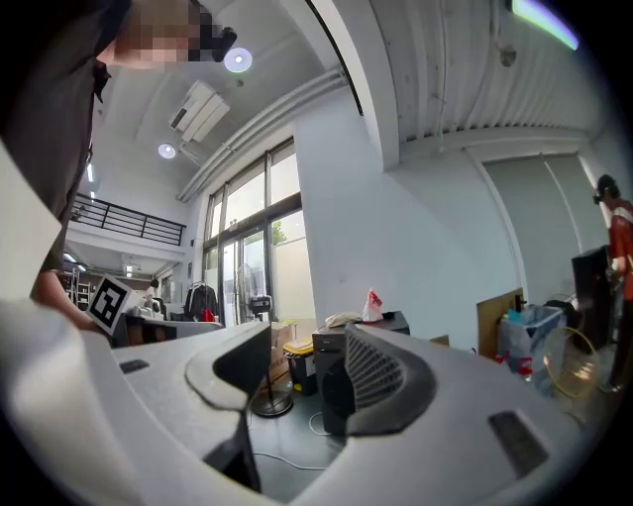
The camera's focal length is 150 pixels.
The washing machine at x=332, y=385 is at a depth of 0.79 meters.
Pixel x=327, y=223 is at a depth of 1.86 meters.
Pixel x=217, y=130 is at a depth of 2.75 meters.
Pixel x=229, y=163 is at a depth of 3.36 meters.
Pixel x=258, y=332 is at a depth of 0.08 meters.
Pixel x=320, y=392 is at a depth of 0.80 meters.
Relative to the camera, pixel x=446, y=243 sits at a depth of 1.25 meters.
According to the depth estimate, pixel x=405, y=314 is 1.32 meters from the camera.
